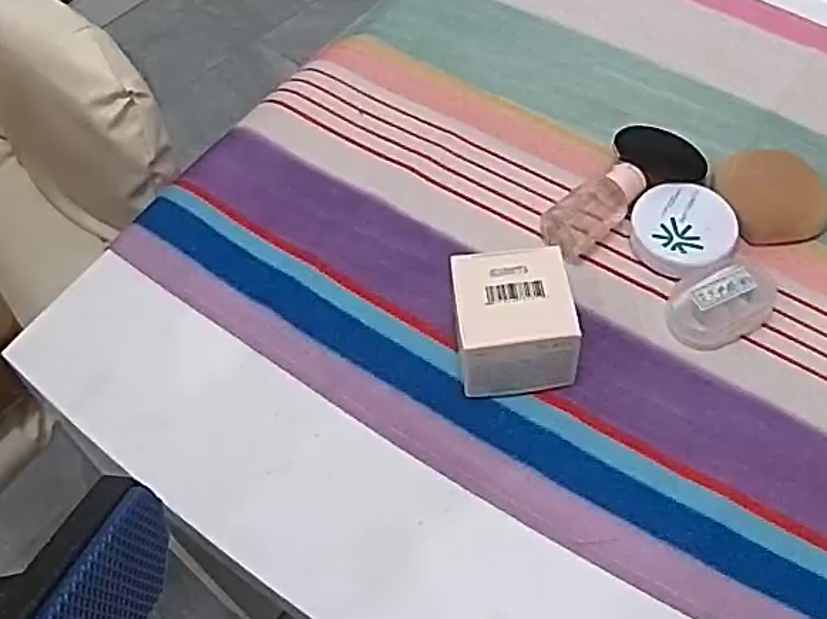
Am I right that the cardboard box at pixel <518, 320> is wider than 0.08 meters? no
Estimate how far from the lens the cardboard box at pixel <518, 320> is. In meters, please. I'd say 0.379 meters.
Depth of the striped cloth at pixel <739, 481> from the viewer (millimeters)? That's 379 millimeters.
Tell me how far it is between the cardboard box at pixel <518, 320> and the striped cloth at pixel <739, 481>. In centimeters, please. I'd say 12.4 centimeters.
